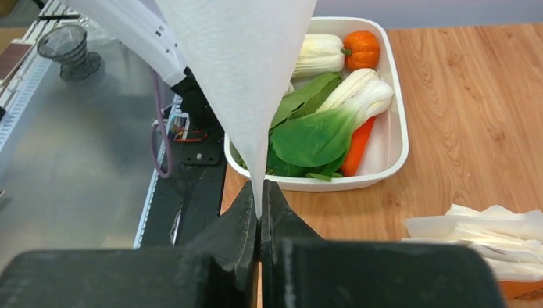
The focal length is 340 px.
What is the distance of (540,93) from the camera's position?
2.017 ft

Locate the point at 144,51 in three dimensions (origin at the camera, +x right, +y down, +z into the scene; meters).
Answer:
(-0.183, -0.147, 0.477)

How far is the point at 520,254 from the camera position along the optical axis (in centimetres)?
35.8

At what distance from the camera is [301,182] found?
47.2cm

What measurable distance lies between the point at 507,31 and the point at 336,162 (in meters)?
0.52

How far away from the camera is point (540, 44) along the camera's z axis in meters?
0.68

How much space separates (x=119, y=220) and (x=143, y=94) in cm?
27.7

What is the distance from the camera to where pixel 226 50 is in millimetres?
92

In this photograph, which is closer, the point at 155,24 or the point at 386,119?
the point at 155,24

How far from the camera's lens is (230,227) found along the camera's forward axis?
0.302 ft

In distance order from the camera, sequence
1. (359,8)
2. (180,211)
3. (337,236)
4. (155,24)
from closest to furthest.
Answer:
(155,24) < (337,236) < (180,211) < (359,8)

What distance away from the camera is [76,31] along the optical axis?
2.330 ft

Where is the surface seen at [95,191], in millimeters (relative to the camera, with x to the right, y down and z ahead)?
(-311, 67, 582)

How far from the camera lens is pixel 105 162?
612 mm

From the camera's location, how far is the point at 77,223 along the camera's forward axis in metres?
0.55

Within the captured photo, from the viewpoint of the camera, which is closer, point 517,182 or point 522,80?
point 517,182

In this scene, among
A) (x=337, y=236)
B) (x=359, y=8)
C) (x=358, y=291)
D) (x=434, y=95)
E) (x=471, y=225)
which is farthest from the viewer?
(x=359, y=8)

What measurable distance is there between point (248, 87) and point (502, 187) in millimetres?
569

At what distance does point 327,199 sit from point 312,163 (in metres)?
0.10

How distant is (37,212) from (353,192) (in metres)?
0.54

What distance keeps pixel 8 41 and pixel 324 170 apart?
1.19 metres

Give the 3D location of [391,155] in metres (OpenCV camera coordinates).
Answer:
(0.188, 0.003, 0.533)
